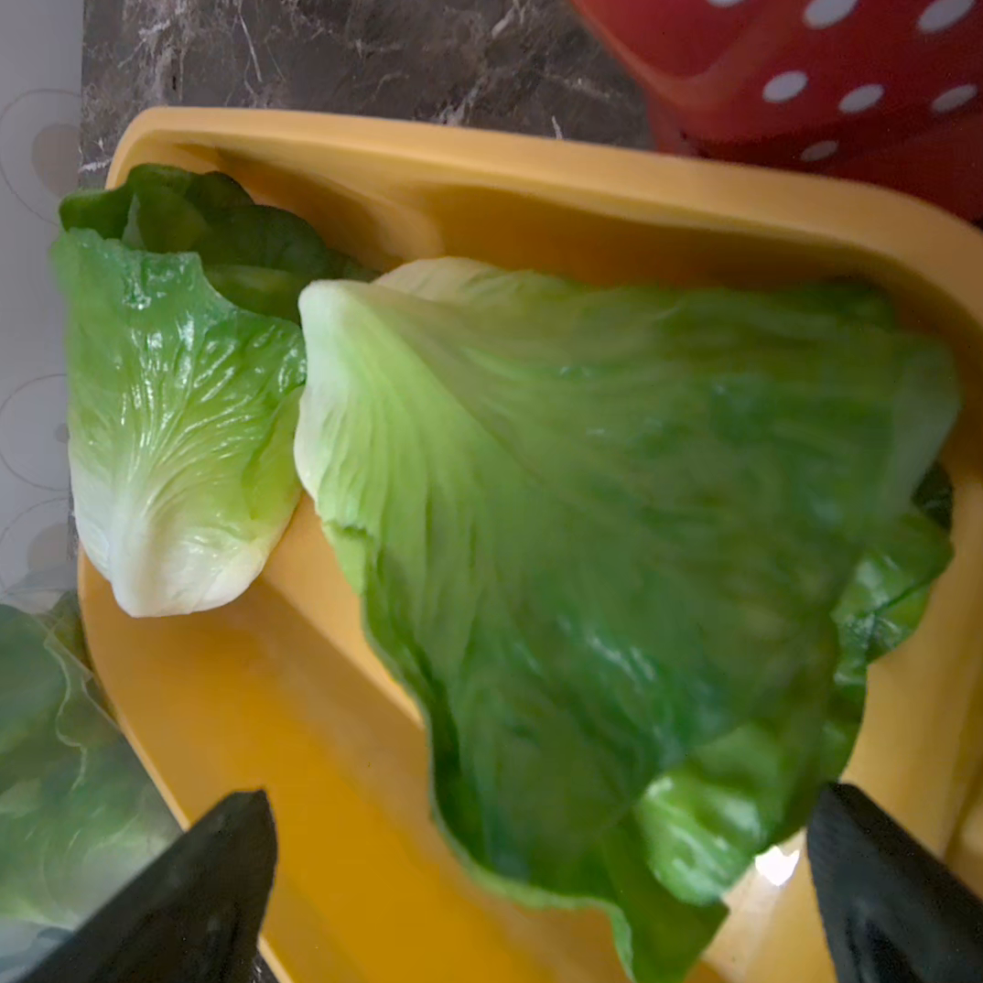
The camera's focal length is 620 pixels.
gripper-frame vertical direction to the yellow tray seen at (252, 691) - Down.
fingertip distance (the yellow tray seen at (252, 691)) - 26.1 cm.
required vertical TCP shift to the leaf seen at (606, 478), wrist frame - Up by 4.7 cm.
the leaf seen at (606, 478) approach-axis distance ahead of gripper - 1.7 cm.
